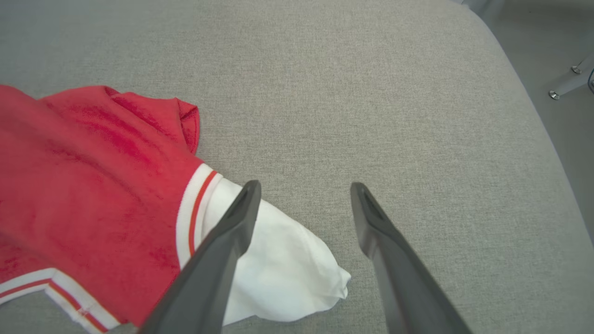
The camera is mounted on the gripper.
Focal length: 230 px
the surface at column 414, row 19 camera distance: 29 cm
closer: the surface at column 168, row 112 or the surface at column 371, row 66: the surface at column 168, row 112
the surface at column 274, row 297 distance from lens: 15 cm
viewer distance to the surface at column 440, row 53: 27 cm
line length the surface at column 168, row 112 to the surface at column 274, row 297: 16 cm
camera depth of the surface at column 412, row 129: 22 cm
